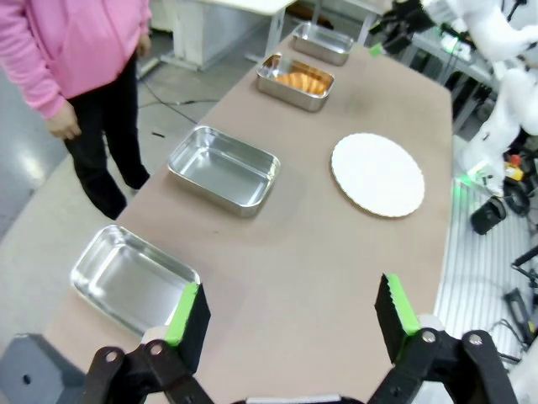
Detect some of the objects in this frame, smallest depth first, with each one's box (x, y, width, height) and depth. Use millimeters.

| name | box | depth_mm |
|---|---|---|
| silver metal tray | [71, 225, 129, 110] | 450 |
| silver metal tray | [168, 126, 113, 91] | 586 |
| white round plate | [331, 133, 94, 84] | 642 |
| croissant | [276, 72, 51, 23] | 731 |
| silver metal tray | [257, 54, 78, 58] | 769 |
| silver metal tray | [293, 22, 62, 44] | 914 |
| white table | [400, 28, 99, 105] | 1278 |

